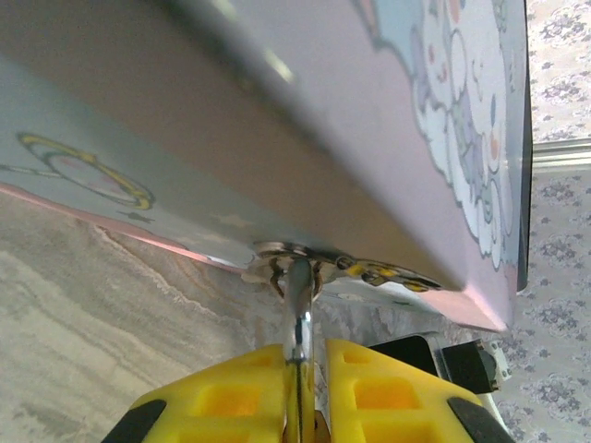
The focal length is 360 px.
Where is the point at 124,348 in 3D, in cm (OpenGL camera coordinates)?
(-4.3, -3.1, -8.9)

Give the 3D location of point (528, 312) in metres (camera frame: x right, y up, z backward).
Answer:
(0.371, -0.147, -0.582)

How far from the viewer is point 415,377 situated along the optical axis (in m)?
0.068

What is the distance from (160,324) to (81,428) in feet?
0.090

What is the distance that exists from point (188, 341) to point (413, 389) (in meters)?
0.066

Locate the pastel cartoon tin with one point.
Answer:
(388, 138)

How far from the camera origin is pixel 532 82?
567 millimetres

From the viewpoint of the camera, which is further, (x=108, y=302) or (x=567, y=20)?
(x=567, y=20)

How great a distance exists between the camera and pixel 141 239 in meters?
0.091

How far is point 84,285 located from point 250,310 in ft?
0.187

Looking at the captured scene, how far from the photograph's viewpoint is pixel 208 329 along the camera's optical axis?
0.110 m

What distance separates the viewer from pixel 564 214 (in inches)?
24.63

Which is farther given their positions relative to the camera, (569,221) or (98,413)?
(569,221)

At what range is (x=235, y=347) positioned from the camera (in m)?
0.120

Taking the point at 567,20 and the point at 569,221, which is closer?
the point at 567,20

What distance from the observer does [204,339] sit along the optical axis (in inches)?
4.30

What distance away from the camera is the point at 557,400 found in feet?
1.687

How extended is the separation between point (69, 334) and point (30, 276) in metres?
0.015
